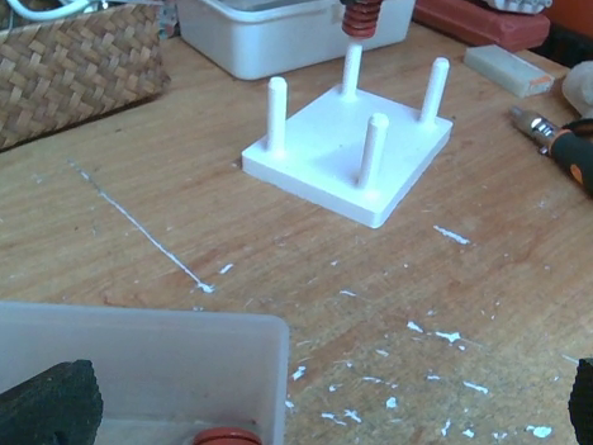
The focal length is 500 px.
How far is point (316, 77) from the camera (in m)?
0.527
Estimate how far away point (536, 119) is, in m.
0.460
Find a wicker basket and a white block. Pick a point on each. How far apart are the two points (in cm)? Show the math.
Wicker basket: pixel (1, 89), depth ≈ 34.4 cm
White block: pixel (356, 175), depth ≈ 37.2 cm
Gap in the image plane ≈ 25.8 cm
Depth gap = 37.2 - 34.4 = 2.8 cm
Distance = √(gap in the image plane² + depth gap²) = √(25.8² + 2.8²) = 26.0 cm
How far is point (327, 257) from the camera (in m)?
0.324
